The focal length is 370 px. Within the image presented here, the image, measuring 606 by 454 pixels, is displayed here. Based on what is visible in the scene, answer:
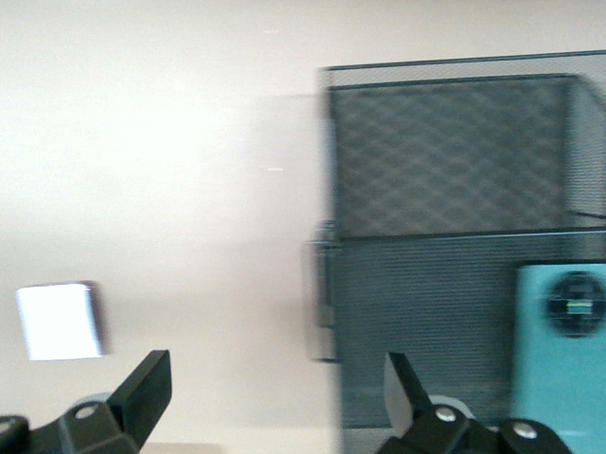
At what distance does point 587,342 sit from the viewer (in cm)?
24.5

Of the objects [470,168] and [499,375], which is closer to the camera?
[499,375]

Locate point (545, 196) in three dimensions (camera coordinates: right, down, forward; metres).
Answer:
(0.244, -0.033, 0.368)

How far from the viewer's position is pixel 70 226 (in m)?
0.400

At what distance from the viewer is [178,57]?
14.70 inches

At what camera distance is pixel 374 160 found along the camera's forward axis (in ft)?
1.220

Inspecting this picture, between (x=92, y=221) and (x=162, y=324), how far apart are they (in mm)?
137

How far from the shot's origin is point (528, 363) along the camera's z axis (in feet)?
0.820

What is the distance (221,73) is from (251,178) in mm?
111

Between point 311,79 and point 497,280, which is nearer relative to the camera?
point 497,280

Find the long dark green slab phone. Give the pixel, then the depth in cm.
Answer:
(560,350), 24.7 cm

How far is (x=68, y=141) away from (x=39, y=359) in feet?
0.834

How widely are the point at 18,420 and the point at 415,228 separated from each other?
342 mm

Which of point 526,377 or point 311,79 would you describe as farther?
point 311,79

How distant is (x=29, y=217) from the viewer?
1.317ft

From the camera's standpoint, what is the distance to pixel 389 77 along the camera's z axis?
1.189 feet

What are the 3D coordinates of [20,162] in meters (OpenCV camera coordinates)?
(-0.310, -0.072, 0.395)

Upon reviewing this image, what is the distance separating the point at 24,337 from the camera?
41.9 centimetres
